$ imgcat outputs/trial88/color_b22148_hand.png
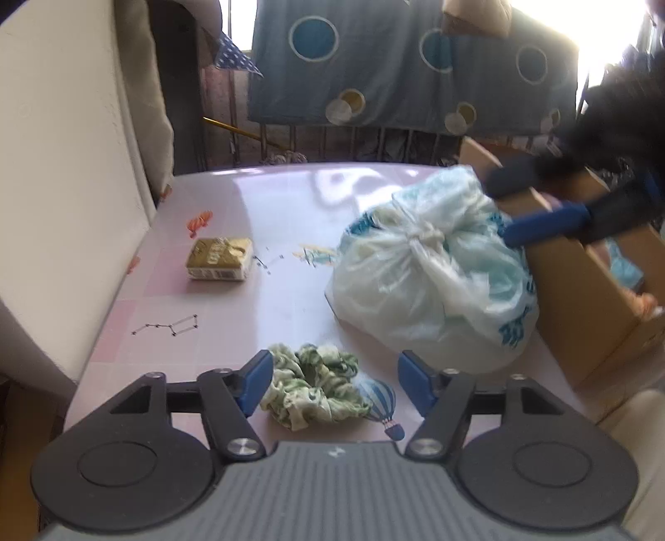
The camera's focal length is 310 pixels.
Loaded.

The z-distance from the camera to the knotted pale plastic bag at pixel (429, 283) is 27.4 cm.
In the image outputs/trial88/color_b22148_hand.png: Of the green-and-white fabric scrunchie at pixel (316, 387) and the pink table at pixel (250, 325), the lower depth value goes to the green-and-white fabric scrunchie.
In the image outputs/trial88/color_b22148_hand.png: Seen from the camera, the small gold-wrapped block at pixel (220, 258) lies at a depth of 34.5 cm.
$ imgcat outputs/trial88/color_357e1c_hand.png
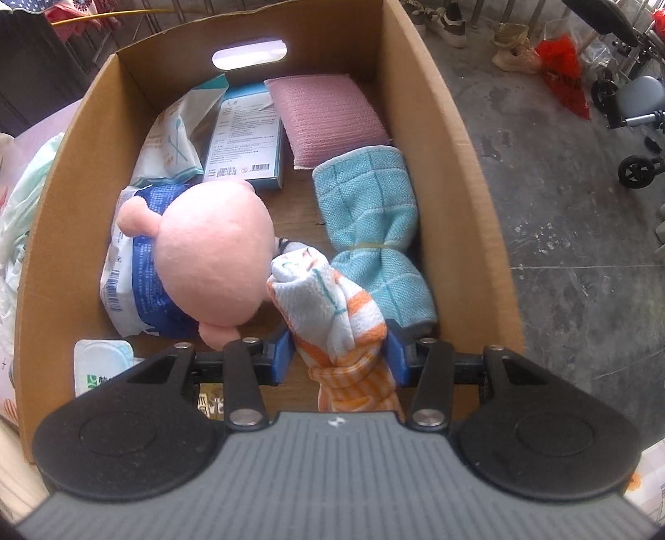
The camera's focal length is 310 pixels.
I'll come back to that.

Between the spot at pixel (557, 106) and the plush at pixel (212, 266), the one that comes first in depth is the plush at pixel (212, 266).
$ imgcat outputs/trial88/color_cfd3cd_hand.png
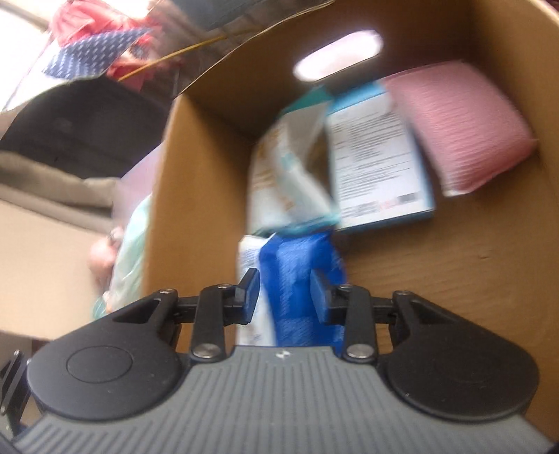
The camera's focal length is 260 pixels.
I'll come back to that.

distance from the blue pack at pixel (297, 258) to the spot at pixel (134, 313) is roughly 9.3 cm
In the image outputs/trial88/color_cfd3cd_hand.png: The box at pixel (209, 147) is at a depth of 21.1 cm.
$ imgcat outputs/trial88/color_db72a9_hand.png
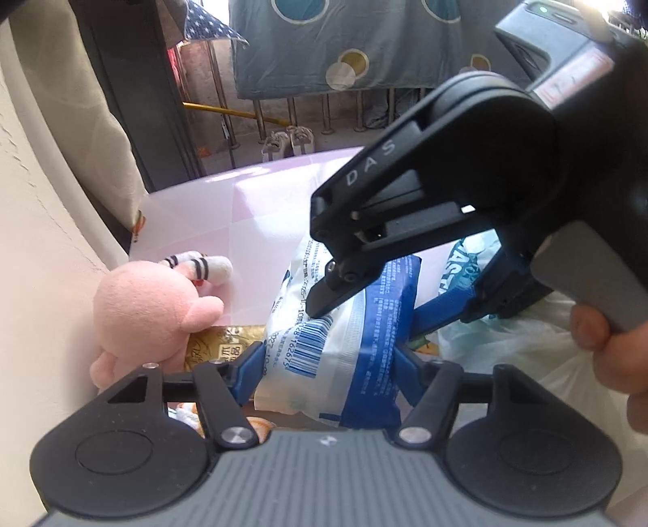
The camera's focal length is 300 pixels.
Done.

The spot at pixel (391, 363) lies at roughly 13.7 cm from the camera.
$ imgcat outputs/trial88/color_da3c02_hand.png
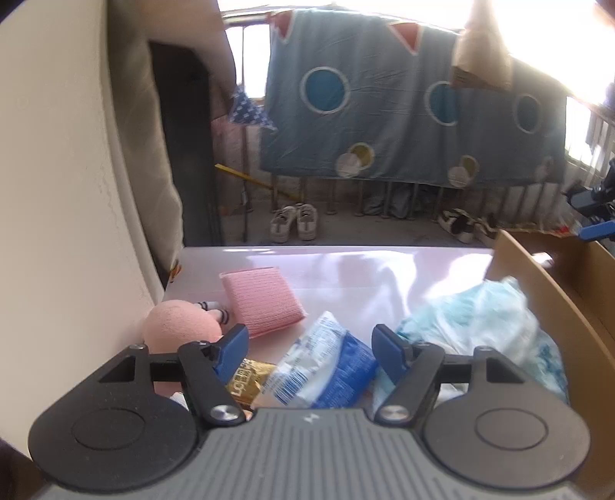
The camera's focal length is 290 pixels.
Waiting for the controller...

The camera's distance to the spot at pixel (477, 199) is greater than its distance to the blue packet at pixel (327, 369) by 117.0 cm.
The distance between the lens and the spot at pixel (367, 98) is 113.1 cm.
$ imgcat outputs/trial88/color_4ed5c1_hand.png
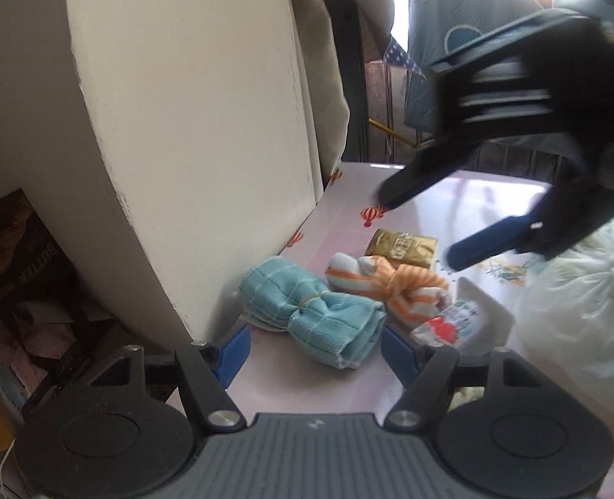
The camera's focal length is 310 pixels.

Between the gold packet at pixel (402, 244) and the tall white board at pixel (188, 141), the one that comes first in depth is the tall white board.
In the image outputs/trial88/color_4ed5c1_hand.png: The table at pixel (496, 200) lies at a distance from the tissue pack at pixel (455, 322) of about 30.6 cm.
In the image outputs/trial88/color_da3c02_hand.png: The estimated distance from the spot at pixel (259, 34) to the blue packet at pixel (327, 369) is 141.3 cm.
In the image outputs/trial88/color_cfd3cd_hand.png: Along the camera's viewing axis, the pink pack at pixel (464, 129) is 12.6 cm out.
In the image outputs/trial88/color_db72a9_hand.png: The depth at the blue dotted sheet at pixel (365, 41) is 93.1 cm.
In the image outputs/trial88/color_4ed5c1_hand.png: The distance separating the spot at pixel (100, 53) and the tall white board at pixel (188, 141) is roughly 11.2 cm.
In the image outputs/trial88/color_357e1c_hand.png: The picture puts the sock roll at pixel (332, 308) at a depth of 11.2 cm.
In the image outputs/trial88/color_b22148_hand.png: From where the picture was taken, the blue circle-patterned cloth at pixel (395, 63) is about 111.7 cm away.
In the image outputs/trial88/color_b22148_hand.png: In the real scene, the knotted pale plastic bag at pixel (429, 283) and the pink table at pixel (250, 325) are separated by 18.7 cm, point to point.
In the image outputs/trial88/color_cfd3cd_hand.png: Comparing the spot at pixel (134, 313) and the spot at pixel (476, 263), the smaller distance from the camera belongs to the spot at pixel (134, 313).
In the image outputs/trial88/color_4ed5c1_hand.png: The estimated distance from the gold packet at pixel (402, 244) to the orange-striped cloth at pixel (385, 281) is 6.2 cm.
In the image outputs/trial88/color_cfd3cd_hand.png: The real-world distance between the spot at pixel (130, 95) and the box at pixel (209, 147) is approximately 76.8 cm.
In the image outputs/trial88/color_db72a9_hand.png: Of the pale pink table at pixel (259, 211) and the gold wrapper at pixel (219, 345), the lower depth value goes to the gold wrapper.
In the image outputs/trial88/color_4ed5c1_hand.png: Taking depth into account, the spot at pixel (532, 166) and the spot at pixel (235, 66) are 150.8 cm apart.
